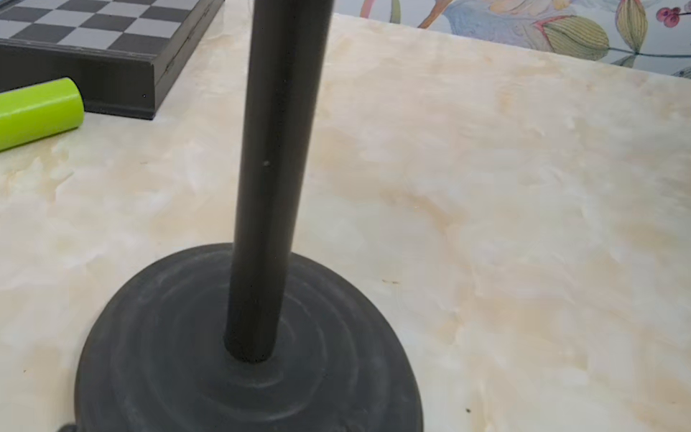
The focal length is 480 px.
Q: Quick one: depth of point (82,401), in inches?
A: 5.1
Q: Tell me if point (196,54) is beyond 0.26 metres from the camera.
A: Yes
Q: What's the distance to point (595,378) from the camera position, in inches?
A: 8.4
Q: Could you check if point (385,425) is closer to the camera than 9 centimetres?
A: No
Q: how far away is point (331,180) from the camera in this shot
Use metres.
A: 0.285
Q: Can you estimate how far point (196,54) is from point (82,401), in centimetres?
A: 33.0
